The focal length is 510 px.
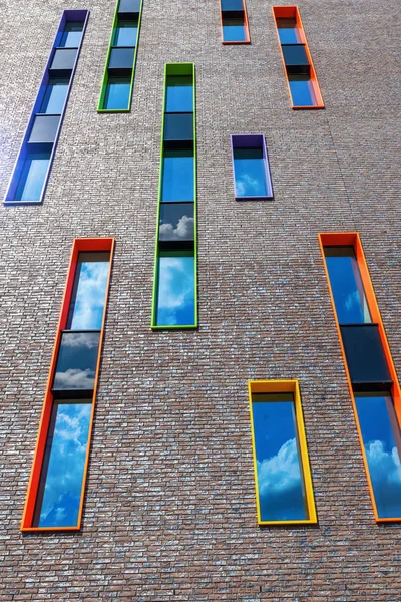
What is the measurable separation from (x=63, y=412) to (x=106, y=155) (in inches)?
284

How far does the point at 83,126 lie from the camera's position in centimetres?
1448

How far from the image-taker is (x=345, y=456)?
9141 mm

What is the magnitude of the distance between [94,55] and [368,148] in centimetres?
935

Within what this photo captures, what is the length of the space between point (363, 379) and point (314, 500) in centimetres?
266

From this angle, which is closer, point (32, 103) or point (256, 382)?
point (256, 382)

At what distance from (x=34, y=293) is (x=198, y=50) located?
1060 centimetres

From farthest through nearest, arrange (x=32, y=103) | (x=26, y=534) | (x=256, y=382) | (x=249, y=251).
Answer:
(x=32, y=103)
(x=249, y=251)
(x=256, y=382)
(x=26, y=534)

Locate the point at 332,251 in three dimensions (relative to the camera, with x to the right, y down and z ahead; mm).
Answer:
(3188, -1200, 12383)

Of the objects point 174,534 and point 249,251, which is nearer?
point 174,534

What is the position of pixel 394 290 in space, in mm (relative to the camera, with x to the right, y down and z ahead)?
(4283, -232, 11305)

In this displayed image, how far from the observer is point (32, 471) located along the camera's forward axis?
8812 millimetres

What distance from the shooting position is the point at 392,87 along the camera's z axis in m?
15.9

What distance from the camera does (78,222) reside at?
12359 millimetres

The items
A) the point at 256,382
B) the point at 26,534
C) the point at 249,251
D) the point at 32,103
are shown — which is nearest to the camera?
the point at 26,534

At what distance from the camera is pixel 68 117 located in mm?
14773

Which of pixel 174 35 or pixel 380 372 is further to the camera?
pixel 174 35

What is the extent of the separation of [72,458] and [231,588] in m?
3.46

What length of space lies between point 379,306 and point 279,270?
2303 millimetres

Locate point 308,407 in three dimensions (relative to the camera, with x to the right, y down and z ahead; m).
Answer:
(2.04, 2.02, 9.67)

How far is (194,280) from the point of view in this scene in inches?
452

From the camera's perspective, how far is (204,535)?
328 inches

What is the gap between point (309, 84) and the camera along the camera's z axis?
16203 millimetres
